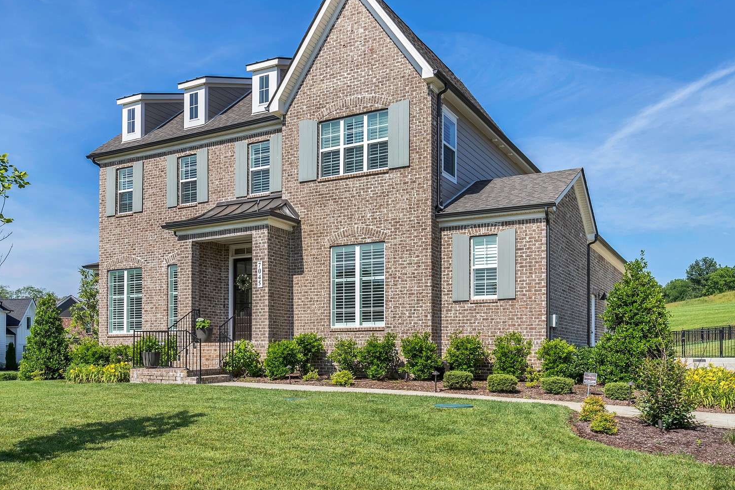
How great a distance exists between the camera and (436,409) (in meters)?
9.82

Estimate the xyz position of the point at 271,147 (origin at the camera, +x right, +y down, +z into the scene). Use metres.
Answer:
(-2.87, -2.88, 18.08)

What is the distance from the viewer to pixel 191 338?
56.8 feet

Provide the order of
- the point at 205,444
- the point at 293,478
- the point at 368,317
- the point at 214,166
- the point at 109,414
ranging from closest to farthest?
the point at 293,478, the point at 205,444, the point at 109,414, the point at 368,317, the point at 214,166

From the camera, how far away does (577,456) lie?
6.89m

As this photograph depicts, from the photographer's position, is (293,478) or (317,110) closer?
(293,478)

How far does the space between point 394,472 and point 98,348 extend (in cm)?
1418

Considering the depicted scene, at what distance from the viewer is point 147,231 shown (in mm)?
20082

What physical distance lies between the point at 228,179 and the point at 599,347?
11913 millimetres

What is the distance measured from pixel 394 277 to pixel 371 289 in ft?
2.42

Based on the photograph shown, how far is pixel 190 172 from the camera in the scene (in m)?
19.8

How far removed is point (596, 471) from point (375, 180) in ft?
36.3

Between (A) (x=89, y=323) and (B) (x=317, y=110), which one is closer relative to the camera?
(B) (x=317, y=110)

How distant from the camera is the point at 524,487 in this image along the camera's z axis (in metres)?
5.67

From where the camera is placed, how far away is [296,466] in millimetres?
6293

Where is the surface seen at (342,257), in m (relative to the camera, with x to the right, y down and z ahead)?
(-0.70, 0.35, 16.51)

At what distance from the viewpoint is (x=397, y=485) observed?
5645mm

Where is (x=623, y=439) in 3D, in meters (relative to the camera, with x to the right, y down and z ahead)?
(3.38, 2.56, 7.85)

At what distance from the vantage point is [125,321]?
20.1 m

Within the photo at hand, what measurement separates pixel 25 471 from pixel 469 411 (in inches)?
251

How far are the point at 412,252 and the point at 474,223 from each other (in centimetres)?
174

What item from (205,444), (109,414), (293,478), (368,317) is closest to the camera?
(293,478)
